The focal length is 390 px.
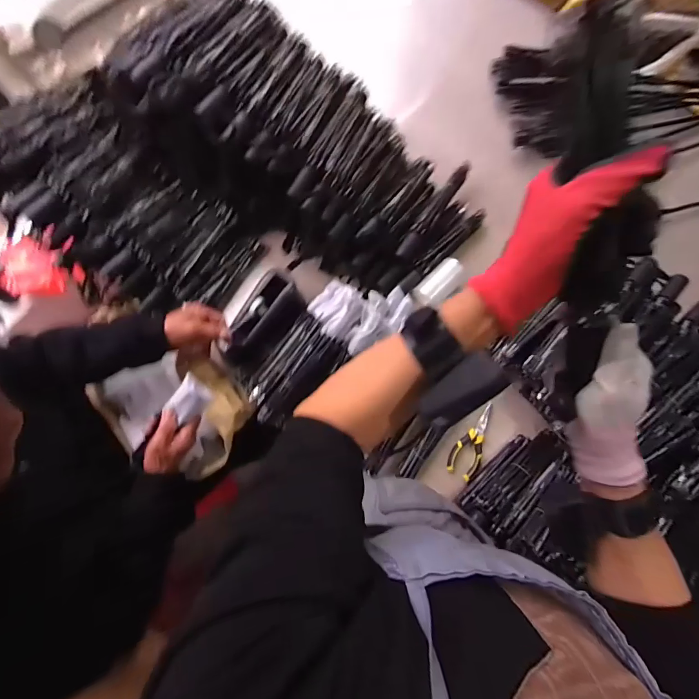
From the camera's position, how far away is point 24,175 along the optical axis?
0.705m

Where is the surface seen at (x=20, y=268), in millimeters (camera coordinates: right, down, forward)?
(-1014, -249, 1192)

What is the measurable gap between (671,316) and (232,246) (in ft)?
2.777

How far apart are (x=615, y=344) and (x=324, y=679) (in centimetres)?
30.1

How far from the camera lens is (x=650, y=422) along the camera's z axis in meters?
0.640

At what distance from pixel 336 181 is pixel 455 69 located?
0.697 metres

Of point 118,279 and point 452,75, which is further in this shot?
point 452,75

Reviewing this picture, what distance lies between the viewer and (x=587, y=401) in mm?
323

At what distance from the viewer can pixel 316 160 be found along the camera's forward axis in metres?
0.699

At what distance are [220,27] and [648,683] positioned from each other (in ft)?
3.052

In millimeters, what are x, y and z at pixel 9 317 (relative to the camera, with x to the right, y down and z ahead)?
(-1070, -100, 1216)

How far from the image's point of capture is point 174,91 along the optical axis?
57.4cm

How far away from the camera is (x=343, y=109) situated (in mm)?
735

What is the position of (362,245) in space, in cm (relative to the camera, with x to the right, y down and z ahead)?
(2.6, -21.2, 78.7)

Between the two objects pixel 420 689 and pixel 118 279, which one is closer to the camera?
pixel 420 689

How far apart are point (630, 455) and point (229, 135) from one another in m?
0.637

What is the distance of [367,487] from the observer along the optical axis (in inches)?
19.16

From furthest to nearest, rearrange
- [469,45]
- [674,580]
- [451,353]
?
[469,45], [674,580], [451,353]

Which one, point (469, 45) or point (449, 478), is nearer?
point (449, 478)

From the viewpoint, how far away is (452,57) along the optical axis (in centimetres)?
109.3

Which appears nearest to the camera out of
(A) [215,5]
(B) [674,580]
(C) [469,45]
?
(B) [674,580]

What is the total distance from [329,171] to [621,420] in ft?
1.995

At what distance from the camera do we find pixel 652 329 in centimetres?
68.6
